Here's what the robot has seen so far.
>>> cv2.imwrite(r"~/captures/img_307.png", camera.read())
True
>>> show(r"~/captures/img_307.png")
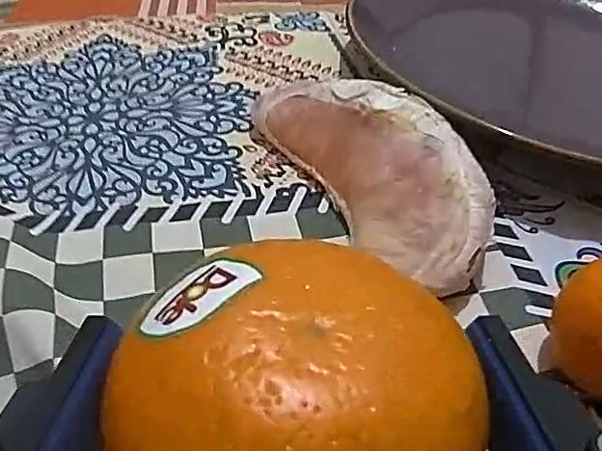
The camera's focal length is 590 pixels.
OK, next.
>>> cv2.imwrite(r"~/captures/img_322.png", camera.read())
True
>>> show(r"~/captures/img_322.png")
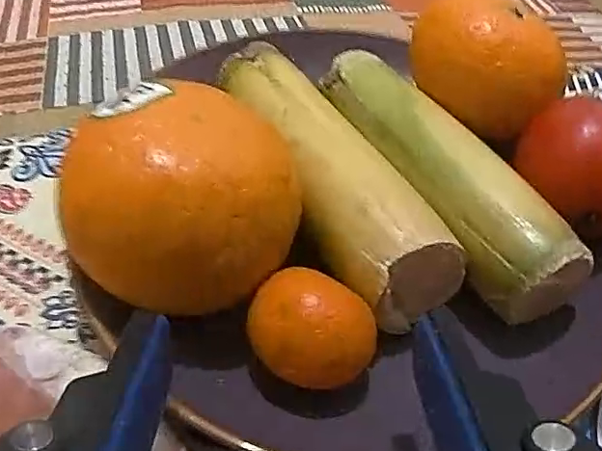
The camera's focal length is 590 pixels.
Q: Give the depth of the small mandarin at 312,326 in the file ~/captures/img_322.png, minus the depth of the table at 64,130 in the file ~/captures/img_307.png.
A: -0.078 meters.
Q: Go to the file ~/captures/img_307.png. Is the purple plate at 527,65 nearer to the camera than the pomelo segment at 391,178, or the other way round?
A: The pomelo segment.
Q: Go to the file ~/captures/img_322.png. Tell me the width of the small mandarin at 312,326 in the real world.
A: 0.034 meters.
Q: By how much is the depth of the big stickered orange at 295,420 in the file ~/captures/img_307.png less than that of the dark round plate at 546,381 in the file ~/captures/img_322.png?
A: 0.080 meters.
